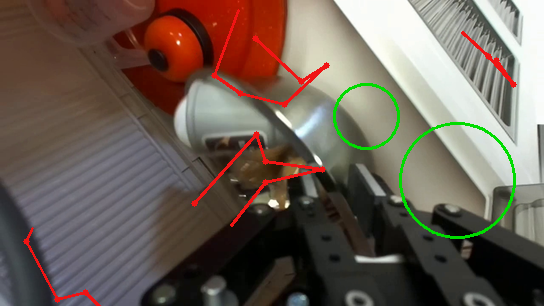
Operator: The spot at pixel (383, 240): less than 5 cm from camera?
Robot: nope
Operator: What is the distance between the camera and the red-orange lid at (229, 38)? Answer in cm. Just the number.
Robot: 30.8
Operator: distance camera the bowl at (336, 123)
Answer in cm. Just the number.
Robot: 18.9
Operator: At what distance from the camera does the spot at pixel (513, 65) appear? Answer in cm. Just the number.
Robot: 35.5
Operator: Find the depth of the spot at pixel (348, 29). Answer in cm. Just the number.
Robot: 23.2
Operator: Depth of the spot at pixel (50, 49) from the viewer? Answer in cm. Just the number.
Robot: 41.8
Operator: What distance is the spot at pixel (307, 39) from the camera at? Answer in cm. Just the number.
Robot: 26.0
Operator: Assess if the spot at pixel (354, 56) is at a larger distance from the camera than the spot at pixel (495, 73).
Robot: nope
